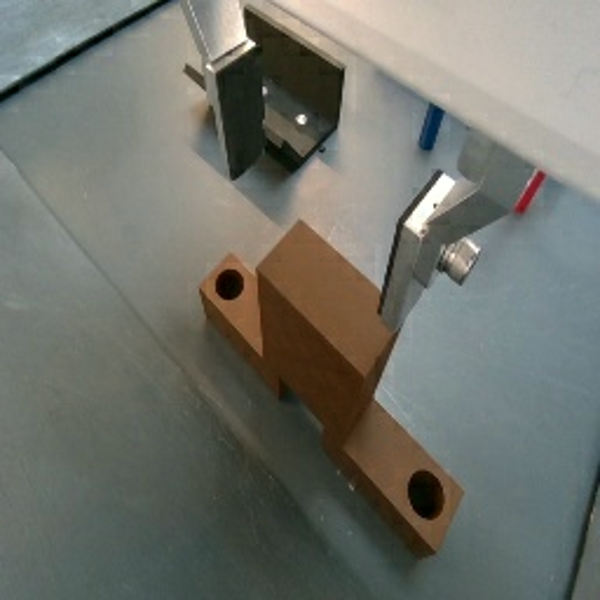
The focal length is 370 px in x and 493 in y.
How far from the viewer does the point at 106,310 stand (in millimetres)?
241

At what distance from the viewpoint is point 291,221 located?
1.008ft

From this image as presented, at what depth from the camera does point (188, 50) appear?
1.334 ft

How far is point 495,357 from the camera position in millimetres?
260

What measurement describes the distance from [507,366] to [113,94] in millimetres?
403

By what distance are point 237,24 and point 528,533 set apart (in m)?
0.253

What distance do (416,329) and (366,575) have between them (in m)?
0.128

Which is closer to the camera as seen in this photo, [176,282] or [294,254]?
[294,254]

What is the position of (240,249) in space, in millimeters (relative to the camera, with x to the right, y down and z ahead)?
(-43, -30, 294)

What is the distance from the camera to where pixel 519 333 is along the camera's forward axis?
0.880ft

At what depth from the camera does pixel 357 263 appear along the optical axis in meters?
0.291

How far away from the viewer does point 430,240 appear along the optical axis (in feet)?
0.353

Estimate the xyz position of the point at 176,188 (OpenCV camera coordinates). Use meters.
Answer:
(-0.102, -0.073, 0.319)

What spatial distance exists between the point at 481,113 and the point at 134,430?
183mm

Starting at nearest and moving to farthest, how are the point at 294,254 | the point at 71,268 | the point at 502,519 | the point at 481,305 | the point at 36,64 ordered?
the point at 294,254 → the point at 502,519 → the point at 71,268 → the point at 481,305 → the point at 36,64

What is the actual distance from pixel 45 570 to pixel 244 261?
19.5 centimetres

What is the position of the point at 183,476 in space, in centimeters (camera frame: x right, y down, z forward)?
(-5.5, 6.6, 18.2)

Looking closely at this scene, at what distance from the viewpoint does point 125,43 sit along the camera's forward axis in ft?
1.343

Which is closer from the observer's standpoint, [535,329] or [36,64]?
[535,329]

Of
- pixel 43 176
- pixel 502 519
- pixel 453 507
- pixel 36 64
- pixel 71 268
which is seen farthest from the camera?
pixel 36 64

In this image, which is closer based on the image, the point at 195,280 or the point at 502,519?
the point at 502,519

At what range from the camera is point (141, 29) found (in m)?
0.422

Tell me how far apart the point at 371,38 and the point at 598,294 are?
0.309 m
